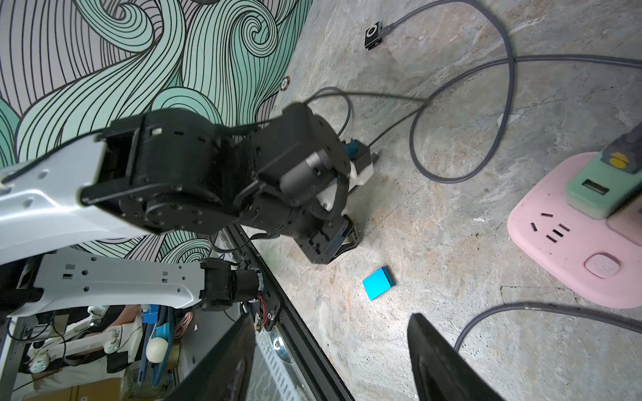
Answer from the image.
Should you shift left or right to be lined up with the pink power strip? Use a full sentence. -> The lateral correction needed for the pink power strip is to the right.
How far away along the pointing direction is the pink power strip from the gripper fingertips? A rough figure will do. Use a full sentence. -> The forward distance from the fingertips along the approach axis to the pink power strip is 8 centimeters.
